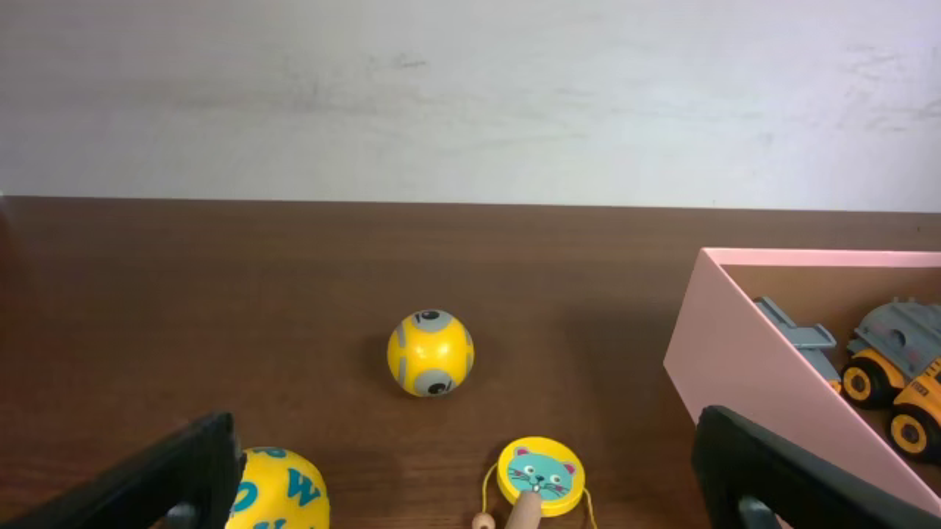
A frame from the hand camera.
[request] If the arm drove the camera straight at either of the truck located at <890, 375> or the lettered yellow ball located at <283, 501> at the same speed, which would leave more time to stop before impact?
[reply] the truck
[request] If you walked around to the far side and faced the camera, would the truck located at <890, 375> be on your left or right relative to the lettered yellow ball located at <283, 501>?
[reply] left
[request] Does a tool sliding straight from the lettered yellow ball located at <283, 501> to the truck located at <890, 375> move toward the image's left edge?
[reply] no
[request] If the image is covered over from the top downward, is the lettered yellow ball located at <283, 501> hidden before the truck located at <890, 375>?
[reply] no
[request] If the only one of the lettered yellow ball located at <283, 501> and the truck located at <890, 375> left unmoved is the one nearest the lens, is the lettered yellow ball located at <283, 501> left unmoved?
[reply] yes
